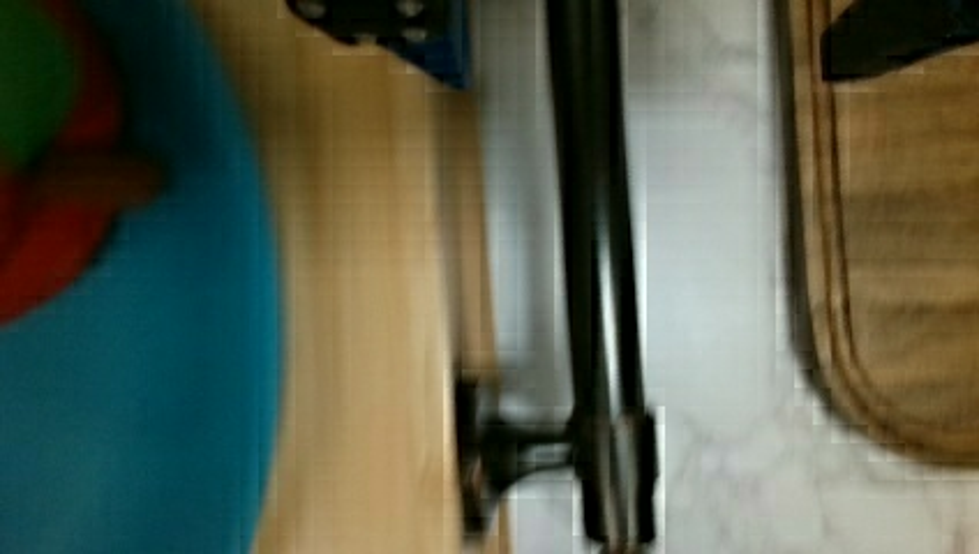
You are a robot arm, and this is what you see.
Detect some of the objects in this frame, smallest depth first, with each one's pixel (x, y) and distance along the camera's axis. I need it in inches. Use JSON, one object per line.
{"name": "red and green object", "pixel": [61, 93], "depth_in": 5.0}
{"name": "blue plate", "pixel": [139, 402], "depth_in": 6.4}
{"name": "wooden cutting board", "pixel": [372, 169], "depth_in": 6.5}
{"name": "black metal handle", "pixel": [613, 430], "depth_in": 7.9}
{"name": "wooden cutting board", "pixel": [887, 185], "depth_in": 10.5}

